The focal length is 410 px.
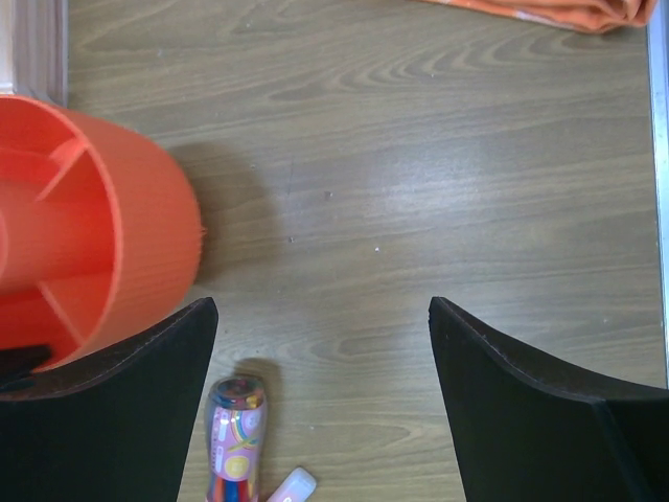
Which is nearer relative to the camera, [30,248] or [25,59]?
[30,248]

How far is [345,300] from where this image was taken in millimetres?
338

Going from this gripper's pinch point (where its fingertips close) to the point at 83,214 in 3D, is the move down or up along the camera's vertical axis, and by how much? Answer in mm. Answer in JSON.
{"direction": "up", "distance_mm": 41}

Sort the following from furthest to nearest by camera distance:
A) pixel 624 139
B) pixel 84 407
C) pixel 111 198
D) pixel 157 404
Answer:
1. pixel 624 139
2. pixel 111 198
3. pixel 157 404
4. pixel 84 407

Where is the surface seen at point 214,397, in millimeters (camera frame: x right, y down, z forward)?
(-95, 112, 316)

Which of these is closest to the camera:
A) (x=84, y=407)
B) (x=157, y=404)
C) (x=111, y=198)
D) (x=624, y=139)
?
(x=84, y=407)

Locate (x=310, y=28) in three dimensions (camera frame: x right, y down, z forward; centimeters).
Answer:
(-2.1, -17.9, 32.6)

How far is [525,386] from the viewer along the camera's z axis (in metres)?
0.07

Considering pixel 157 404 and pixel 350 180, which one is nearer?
pixel 157 404

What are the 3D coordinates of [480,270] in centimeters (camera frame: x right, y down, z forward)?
(11.2, 1.4, 32.2)

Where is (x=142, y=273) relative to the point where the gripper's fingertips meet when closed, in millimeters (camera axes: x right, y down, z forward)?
(-99, -9, 72)

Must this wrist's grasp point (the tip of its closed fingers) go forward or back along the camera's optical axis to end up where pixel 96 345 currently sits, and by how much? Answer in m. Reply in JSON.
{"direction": "forward", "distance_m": 0.071}

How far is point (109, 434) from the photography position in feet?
0.26

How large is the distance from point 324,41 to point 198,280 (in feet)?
0.73

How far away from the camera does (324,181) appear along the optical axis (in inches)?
13.12

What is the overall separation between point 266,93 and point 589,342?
323 millimetres

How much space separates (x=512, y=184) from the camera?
31.5 cm

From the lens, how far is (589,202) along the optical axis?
308mm

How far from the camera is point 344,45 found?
324 mm

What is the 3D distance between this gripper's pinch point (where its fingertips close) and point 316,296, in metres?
0.19

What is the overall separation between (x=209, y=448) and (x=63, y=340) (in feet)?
0.45

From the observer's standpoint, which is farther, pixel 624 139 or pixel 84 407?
pixel 624 139

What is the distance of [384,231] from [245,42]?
192 millimetres

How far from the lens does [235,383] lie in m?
0.33

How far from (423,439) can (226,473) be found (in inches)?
6.31

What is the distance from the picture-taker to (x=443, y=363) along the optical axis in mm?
129

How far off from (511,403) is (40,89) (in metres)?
0.41
